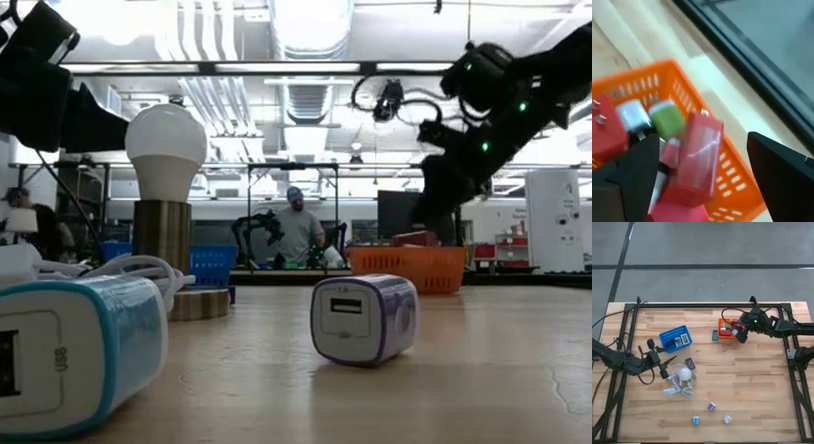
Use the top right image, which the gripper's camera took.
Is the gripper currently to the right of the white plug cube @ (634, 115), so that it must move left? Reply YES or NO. YES
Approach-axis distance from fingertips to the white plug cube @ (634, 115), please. 6.7 cm
